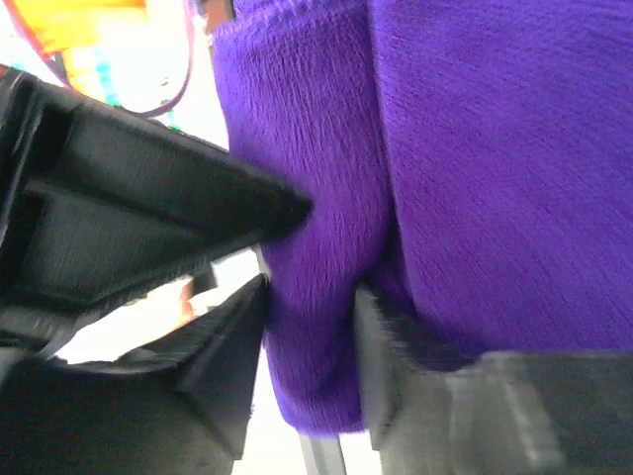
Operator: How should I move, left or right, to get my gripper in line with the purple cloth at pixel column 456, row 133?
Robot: right
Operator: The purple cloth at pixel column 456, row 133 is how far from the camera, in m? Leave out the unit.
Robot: 0.097
